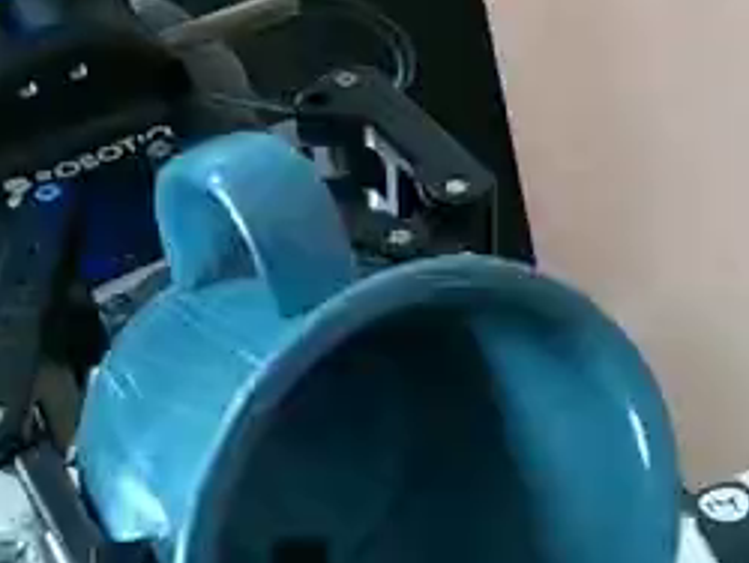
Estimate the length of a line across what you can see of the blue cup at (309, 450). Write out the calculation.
Real size ≈ 7.7 cm
Edge pixels: (94, 503), (644, 368)
Apparent size = √((644 - 94)² + (503 - 368)²) = 566 px
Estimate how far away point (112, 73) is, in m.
0.223
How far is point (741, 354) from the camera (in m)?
1.025
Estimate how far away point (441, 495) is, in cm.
18.2
